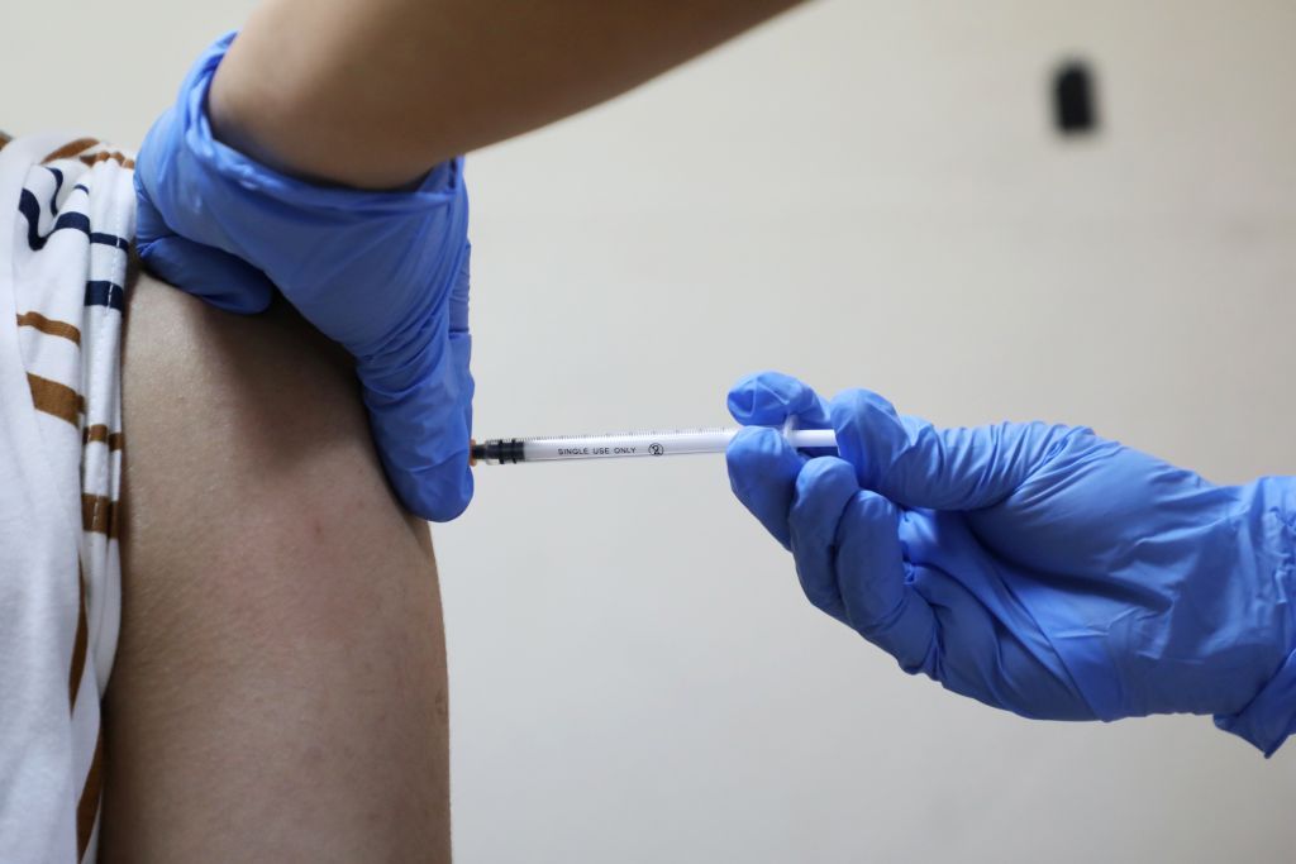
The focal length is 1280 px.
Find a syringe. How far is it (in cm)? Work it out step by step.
Pixel: (633, 444)
Opposite edges: (472, 452), (834, 437)
Span in the image = √((834 − 472)² + (452 − 437)²) = 362 px
Real span ≈ 10.4 cm
Distance from the camera = focal length × real span / span in the image = 1280 × 10.4 / 362 = 36.8 cm
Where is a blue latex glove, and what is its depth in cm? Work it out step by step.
Pixel: (329, 278)
Opposite edges: (158, 119), (470, 415)
Span in the image = √((470 − 158)² + (415 − 119)²) = 430 px
Real span ≈ 9.7 cm
Distance from the camera = focal length × real span / span in the image = 1280 × 9.7 / 430 = 28.9 cm
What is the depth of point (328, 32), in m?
0.24
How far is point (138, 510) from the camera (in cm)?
28.0
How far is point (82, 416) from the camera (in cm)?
27.6
